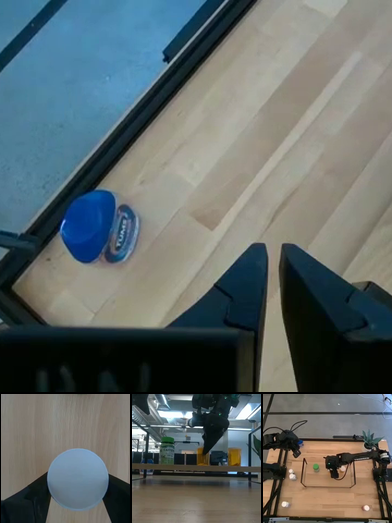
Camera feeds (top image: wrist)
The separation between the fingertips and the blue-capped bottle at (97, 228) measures 250 millimetres.
